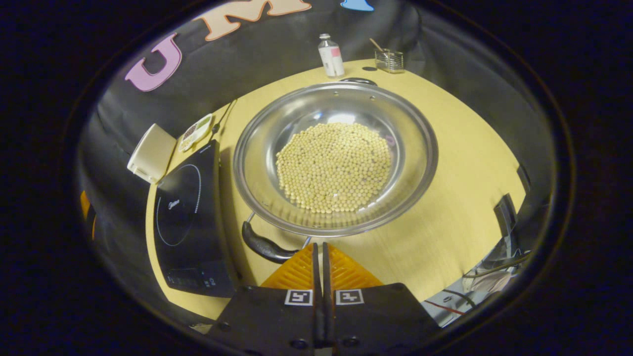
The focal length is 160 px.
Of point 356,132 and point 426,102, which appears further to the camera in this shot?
point 426,102

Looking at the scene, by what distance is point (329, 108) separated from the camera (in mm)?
246

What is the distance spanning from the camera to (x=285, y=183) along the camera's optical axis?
22.9 cm

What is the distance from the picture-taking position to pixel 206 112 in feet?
1.503

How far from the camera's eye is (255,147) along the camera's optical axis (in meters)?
0.228

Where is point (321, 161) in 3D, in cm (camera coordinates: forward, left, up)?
(23.5, -0.7, 3.4)

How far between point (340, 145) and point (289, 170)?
0.091m

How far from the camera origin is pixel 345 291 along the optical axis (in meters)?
0.063

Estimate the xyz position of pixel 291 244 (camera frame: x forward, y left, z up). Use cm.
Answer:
(21.0, 3.7, -10.3)

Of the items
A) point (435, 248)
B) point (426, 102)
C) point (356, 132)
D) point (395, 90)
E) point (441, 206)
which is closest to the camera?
point (435, 248)

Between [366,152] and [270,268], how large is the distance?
24.6cm

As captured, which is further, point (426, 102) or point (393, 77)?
point (393, 77)

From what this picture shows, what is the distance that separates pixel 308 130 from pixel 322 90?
0.085 m

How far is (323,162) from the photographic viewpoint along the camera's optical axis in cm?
23.5

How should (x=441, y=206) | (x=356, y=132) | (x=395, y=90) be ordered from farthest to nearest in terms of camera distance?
(x=395, y=90), (x=356, y=132), (x=441, y=206)

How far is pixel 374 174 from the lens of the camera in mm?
212

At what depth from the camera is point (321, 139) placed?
24.7 cm

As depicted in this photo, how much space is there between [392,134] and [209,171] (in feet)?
1.062

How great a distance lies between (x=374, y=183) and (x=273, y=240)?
0.175 m

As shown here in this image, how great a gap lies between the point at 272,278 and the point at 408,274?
0.179 metres

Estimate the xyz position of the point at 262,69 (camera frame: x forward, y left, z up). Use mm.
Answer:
(411, 201, 466)

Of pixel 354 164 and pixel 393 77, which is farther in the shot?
pixel 393 77

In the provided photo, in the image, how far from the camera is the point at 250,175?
8.04 inches
